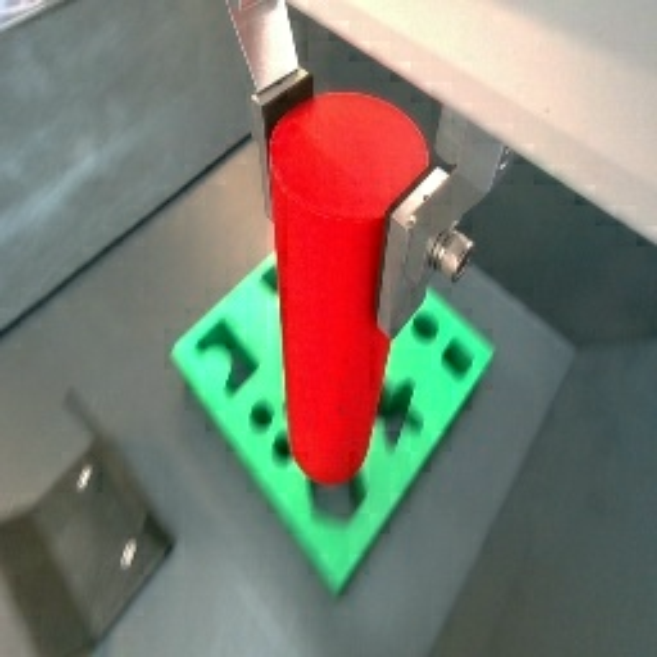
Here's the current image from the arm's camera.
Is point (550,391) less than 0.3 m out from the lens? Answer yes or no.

No

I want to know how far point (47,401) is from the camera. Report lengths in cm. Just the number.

42.7

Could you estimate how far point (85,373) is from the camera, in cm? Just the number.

44.2

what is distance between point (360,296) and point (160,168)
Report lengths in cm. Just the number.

50.2

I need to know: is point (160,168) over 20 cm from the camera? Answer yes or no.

Yes

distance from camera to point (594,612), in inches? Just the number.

11.0

